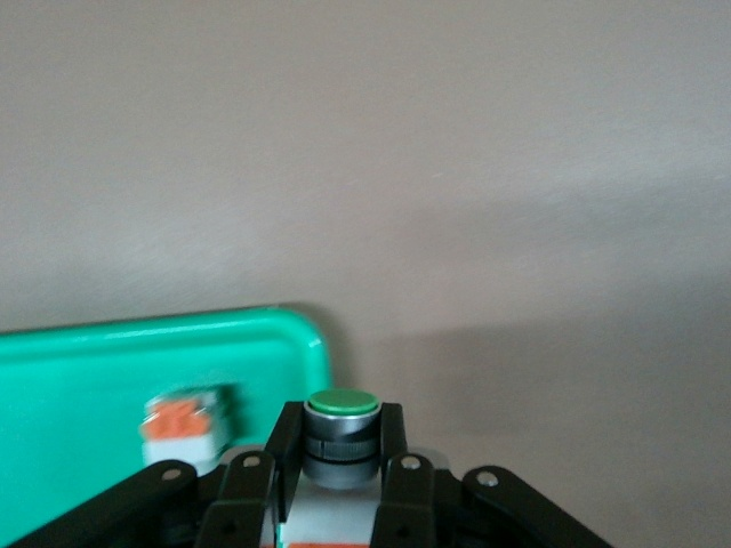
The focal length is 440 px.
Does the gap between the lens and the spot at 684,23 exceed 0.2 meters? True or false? true
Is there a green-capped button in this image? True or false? true
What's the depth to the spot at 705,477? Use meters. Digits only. 0.26
